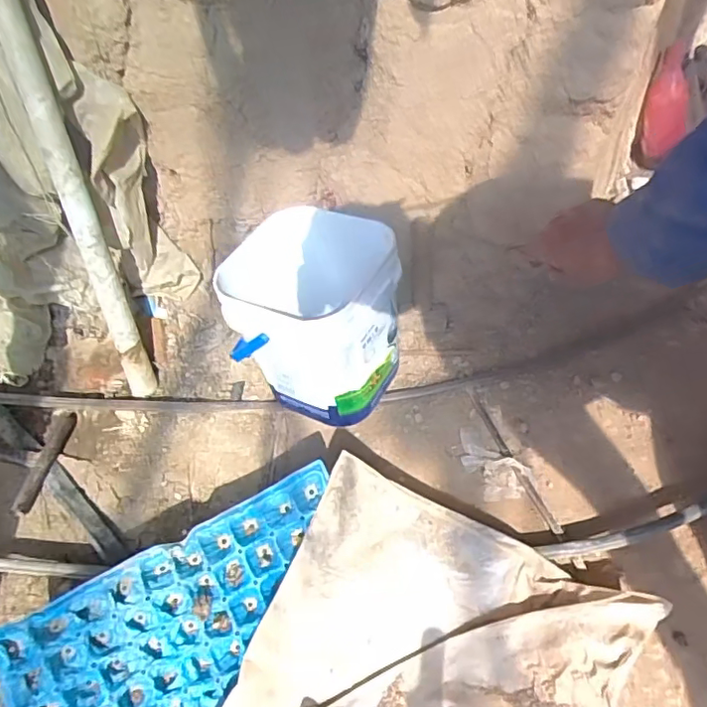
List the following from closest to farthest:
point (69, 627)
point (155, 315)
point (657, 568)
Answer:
point (69, 627) → point (657, 568) → point (155, 315)

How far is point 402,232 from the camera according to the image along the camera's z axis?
102.3 cm

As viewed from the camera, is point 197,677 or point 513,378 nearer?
point 197,677

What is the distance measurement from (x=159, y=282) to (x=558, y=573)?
2.935ft

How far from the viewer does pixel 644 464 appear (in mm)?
918

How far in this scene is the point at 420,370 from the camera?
3.366ft

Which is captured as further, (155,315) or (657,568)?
(155,315)

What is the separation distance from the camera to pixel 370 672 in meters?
0.740

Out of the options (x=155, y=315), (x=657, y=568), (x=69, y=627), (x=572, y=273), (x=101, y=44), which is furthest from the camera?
(x=155, y=315)

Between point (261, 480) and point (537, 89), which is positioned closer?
point (537, 89)

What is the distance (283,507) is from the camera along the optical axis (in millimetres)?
805

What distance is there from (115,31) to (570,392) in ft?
3.207

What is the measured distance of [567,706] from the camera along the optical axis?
0.718 meters

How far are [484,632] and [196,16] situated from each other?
1012 mm

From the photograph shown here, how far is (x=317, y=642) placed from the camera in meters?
0.751

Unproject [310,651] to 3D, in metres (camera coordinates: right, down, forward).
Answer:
(-0.056, 0.390, 0.744)

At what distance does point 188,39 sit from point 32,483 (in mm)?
781

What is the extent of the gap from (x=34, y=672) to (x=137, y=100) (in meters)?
0.896

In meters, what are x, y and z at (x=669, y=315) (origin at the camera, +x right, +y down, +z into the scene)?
(0.586, -0.071, 1.056)

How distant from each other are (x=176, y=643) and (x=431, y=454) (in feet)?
1.538

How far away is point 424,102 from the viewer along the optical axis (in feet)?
2.944

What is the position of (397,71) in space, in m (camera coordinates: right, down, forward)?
(0.069, -0.439, 0.889)

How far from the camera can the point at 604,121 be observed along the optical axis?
0.902 m
